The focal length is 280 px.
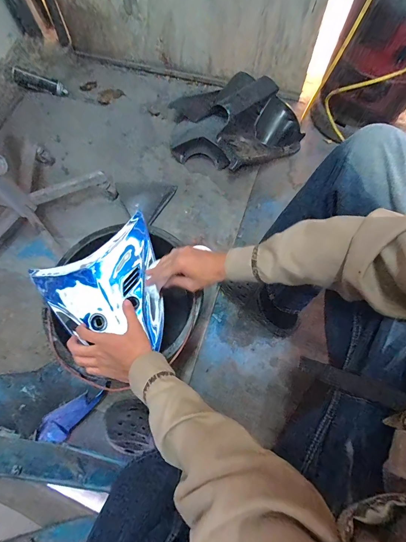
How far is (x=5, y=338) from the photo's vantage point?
833 millimetres

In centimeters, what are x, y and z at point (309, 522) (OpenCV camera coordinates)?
(10.0, 23.7, 26.7)

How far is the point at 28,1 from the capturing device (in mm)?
1139

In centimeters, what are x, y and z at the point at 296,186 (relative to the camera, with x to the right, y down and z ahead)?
(32.8, -29.4, 98.7)

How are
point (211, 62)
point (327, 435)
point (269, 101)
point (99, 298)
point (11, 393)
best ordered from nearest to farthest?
point (327, 435) < point (99, 298) < point (11, 393) < point (269, 101) < point (211, 62)

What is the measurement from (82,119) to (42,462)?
1.139 m

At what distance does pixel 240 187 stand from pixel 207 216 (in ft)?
0.521

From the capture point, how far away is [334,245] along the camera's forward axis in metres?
0.400

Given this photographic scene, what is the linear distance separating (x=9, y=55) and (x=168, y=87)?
0.666 metres

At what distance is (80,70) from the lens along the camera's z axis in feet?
4.103

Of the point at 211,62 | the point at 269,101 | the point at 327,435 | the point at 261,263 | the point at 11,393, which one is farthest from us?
the point at 211,62

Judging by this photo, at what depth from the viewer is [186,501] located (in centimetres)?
33.7

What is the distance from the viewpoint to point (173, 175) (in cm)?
101.6

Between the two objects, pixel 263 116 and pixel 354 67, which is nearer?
pixel 354 67

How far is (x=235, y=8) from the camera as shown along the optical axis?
0.937 metres

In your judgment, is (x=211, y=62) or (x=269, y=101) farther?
(x=211, y=62)

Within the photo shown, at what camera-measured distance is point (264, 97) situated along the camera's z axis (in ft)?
3.124

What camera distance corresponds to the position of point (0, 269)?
0.917 meters

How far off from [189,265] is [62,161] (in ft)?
2.811

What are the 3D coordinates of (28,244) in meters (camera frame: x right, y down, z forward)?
(-0.589, -0.089, 0.960)

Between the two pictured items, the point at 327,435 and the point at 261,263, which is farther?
the point at 261,263

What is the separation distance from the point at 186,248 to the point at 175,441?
0.305m

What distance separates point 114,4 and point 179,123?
20.52 inches
